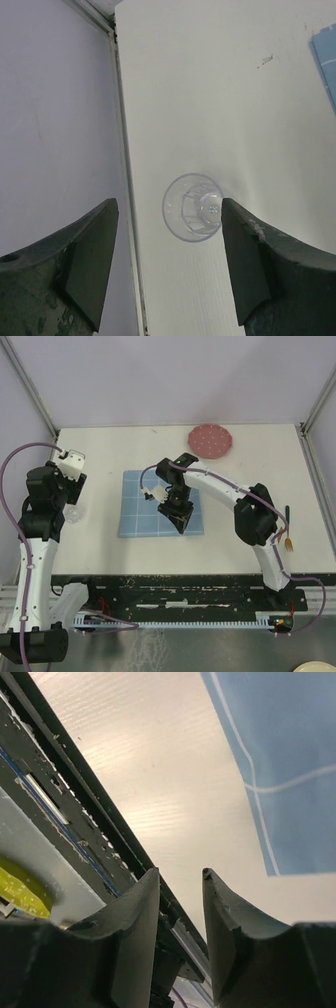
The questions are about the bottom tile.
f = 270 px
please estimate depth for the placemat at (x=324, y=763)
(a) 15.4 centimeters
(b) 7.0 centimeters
(a) 15.4 centimeters
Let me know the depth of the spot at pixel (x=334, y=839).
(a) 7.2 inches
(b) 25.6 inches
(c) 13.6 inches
(a) 7.2 inches
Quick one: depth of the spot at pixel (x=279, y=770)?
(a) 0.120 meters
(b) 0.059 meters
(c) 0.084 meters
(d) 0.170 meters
(d) 0.170 meters
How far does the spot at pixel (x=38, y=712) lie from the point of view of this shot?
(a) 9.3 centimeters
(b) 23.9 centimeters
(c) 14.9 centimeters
(b) 23.9 centimeters
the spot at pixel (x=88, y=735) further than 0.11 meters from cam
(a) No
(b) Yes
(b) Yes
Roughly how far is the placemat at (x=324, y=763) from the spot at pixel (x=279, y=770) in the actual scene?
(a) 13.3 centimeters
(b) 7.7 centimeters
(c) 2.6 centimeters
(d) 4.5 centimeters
(c) 2.6 centimeters
